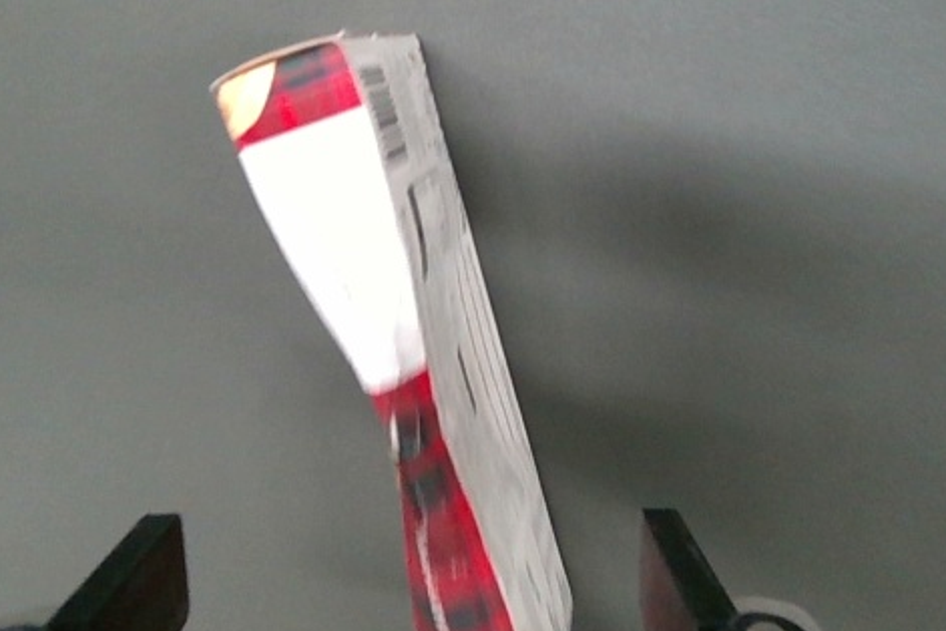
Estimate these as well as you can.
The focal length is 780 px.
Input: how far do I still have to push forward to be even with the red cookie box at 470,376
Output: 11.3 centimeters
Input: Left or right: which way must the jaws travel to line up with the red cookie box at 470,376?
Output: right
